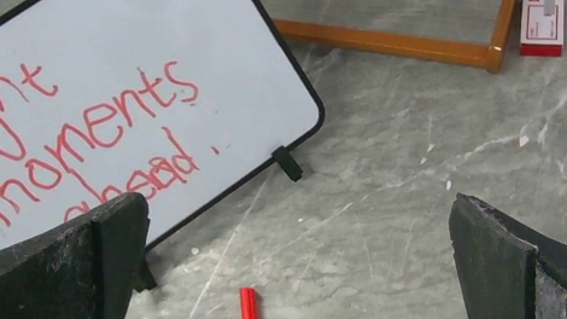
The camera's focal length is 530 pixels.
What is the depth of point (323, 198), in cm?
45.9
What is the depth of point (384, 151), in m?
0.47
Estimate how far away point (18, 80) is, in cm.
38.2
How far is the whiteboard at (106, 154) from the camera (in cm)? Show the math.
Real size ≈ 20.8 cm
Edges: (15, 9), (160, 238)
Size in the image = √((160 − 15)² + (238 − 9)²) = 271 px
Depth = focal length × real size / size in the image = 530 × 20.8 / 271 = 40.7 cm
